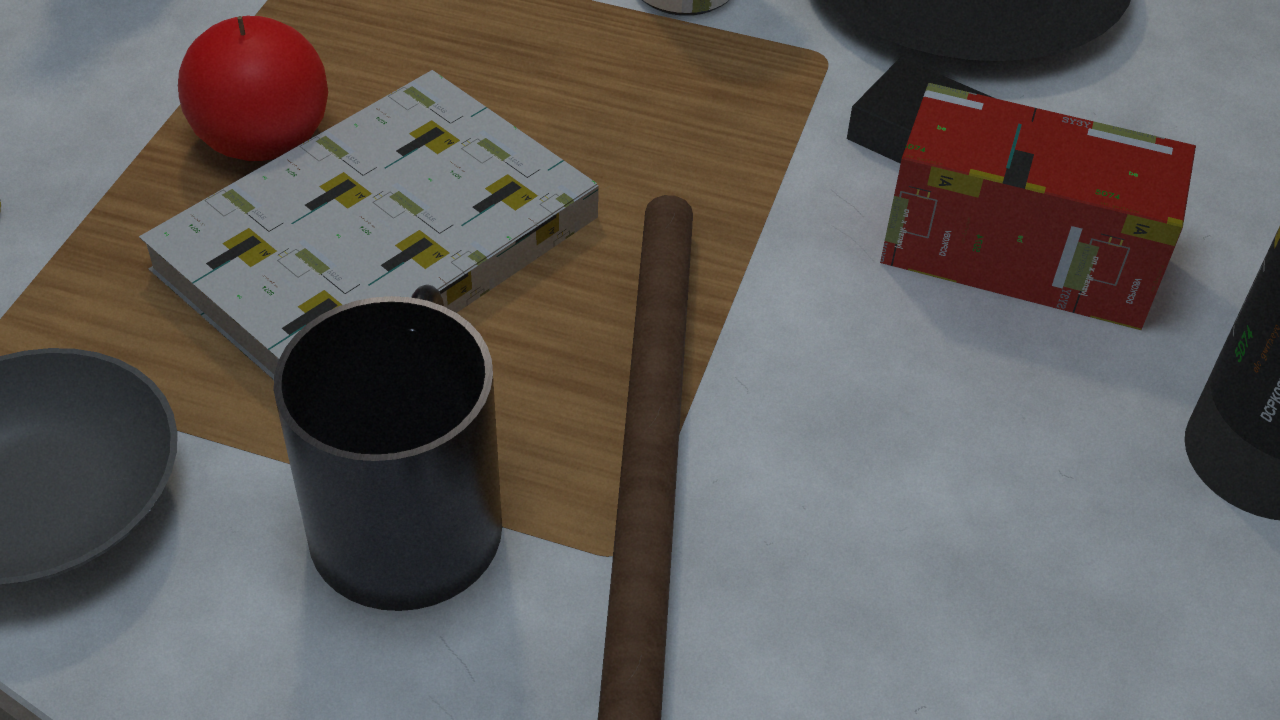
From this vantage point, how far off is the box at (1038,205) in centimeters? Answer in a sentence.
The estimated depth of the box at (1038,205) from the camera is 74.3cm.
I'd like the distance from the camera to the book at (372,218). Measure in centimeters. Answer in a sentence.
By my estimate, the book at (372,218) is 78.1cm from the camera.
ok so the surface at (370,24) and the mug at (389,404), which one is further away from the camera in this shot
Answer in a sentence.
Of the surface at (370,24) and the mug at (389,404), the more remote from the camera is the surface at (370,24).
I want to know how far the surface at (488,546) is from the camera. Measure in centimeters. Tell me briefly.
The depth at the surface at (488,546) is 66.3cm.
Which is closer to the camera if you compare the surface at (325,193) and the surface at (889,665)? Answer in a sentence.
Measured from the camera, the closer of the surface at (325,193) and the surface at (889,665) is the surface at (889,665).
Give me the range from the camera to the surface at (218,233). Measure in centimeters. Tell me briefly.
From the lens, the surface at (218,233) is about 77.0cm away.
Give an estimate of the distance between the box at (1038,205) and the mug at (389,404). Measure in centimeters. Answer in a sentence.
Going straight from the box at (1038,205) to the mug at (389,404) covers 32.1cm.
